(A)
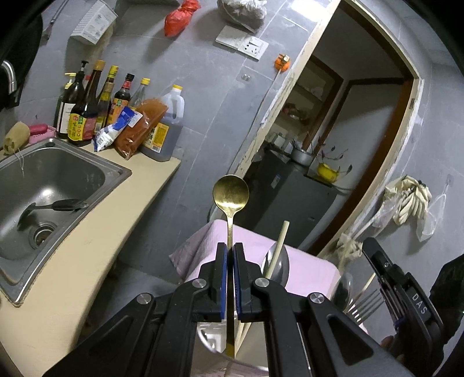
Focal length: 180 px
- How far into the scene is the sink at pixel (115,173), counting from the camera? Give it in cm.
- ~36.9 cm
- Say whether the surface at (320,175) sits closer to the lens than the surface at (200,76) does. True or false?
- false
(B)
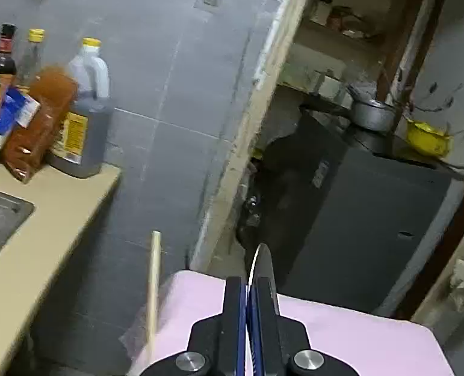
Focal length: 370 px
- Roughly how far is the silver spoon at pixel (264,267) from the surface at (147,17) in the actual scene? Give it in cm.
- ~64.5 cm
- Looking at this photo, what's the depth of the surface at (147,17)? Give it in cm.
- ~64.1 cm
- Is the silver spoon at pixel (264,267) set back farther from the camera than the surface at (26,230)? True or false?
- false
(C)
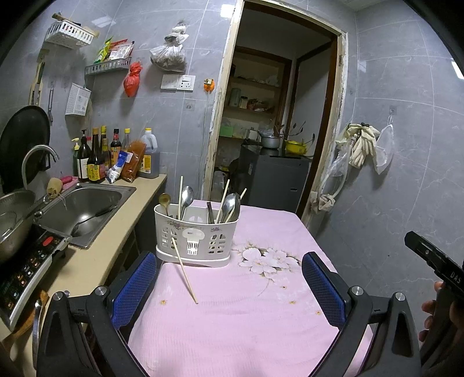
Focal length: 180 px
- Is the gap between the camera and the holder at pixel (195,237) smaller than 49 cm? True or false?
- true
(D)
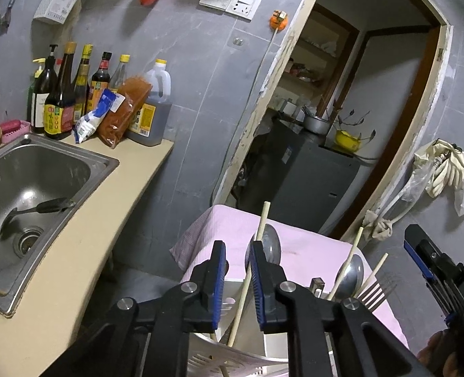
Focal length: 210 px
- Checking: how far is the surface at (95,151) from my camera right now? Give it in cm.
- ~45.2 cm
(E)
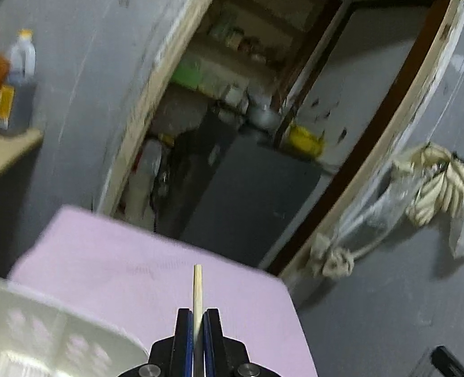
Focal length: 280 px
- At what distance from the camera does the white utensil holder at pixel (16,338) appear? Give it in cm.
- ~15.4 cm
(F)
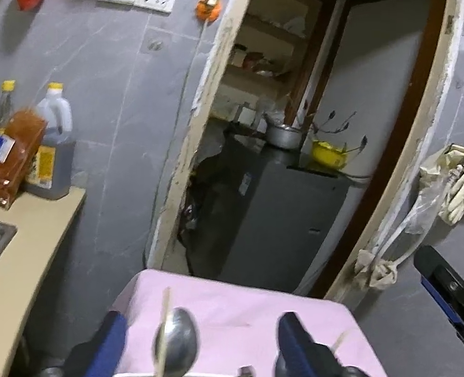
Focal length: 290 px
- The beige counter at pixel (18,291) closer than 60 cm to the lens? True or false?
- true
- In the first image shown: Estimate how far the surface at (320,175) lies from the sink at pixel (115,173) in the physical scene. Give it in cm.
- ~135.1 cm
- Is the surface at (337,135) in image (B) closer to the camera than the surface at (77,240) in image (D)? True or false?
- false
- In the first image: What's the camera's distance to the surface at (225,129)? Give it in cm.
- ~60.0 cm
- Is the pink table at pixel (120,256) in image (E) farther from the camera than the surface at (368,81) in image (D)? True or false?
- false
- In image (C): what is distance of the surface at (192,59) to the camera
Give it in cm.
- ~68.2 cm
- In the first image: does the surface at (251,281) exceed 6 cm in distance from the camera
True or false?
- true
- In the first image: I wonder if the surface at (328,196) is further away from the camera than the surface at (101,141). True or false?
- true
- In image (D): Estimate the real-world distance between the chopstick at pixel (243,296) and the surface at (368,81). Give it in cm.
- ~180.6 cm
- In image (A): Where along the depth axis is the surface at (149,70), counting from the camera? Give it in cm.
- ~47.0 cm
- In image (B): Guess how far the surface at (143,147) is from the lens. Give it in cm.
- ~74.9 cm
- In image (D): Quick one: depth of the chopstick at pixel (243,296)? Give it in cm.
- ~15.8 cm
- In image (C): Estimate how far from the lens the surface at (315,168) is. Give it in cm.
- ~109.9 cm
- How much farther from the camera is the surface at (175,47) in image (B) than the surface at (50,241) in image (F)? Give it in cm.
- 23.0 cm
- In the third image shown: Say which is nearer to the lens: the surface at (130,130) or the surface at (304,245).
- the surface at (304,245)
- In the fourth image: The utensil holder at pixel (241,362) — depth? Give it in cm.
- ~11.7 cm
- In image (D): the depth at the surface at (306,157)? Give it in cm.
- ~110.5 cm
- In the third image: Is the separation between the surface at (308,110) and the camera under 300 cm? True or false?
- true
